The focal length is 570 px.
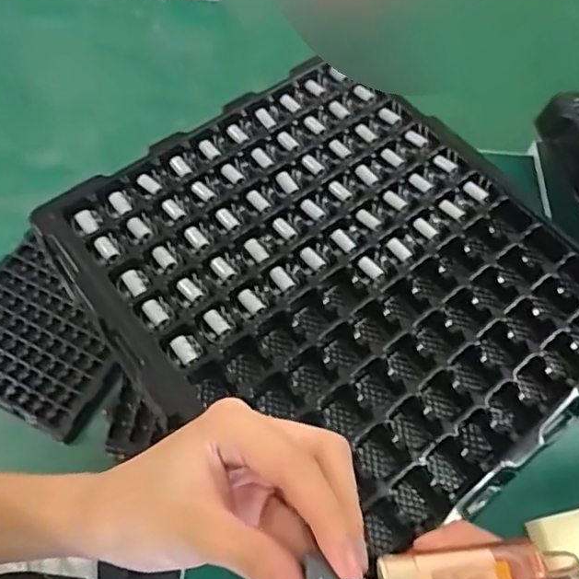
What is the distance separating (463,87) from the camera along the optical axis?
1.935 m

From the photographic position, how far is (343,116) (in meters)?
0.559

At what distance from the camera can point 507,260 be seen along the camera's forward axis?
1.588ft

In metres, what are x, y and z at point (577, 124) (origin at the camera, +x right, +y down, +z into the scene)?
(0.255, -0.146, 0.501)

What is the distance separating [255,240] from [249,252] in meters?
0.011

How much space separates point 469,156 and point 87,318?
37.68 inches

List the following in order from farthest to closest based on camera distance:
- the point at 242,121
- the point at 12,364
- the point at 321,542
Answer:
the point at 12,364
the point at 242,121
the point at 321,542

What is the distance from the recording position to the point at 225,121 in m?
0.534

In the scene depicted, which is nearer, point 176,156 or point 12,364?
point 176,156

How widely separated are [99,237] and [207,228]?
0.090 m

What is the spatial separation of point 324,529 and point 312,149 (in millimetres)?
390

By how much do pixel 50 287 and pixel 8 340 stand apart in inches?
5.70

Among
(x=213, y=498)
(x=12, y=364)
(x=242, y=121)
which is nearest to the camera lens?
(x=213, y=498)

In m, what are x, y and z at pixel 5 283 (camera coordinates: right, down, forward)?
(-0.637, -0.016, 1.282)

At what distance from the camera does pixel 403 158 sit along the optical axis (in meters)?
0.531

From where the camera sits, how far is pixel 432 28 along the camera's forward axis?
188.3 centimetres

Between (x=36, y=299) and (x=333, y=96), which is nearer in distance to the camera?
(x=333, y=96)

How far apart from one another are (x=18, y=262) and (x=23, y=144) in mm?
571

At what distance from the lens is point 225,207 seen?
49.5 cm

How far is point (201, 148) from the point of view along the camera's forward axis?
53.1 centimetres

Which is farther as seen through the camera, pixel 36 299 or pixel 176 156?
pixel 36 299

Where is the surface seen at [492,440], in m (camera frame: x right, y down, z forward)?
(0.151, 0.112, 0.431)

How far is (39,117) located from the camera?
5.516 ft
